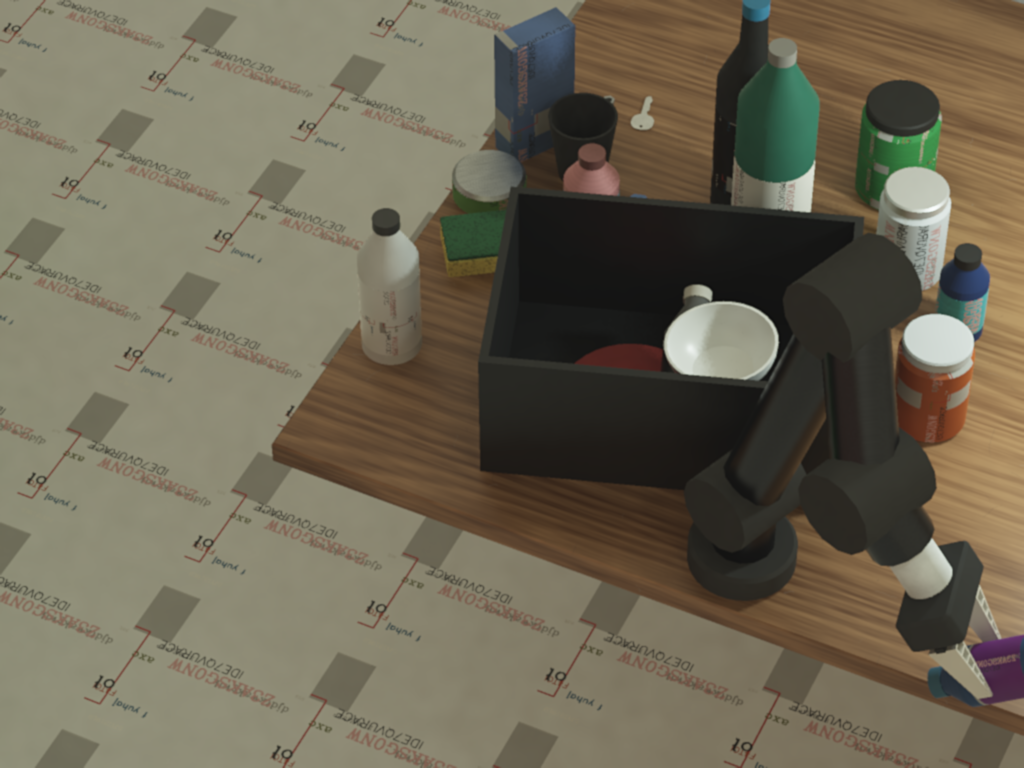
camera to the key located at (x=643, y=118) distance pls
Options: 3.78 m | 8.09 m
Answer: 3.78 m
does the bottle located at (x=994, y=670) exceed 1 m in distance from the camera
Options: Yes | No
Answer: Yes
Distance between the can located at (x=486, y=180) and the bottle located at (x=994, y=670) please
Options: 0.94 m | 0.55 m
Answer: 0.94 m
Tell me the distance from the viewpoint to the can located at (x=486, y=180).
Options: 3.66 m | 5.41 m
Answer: 3.66 m
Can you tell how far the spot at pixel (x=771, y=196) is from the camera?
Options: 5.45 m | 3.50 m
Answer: 3.50 m
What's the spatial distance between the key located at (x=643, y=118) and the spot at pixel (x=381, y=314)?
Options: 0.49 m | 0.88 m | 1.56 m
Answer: 0.49 m
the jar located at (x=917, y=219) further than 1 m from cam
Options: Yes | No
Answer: Yes
